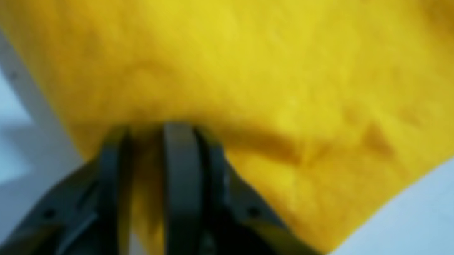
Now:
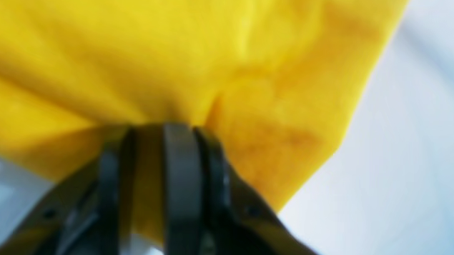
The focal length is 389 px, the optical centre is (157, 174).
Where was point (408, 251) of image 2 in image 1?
out of view
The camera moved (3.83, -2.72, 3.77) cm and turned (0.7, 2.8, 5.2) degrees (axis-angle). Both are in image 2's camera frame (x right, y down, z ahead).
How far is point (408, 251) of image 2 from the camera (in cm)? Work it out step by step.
In image 1: out of view, so can't triangulate
Depth ~ 14.8 cm
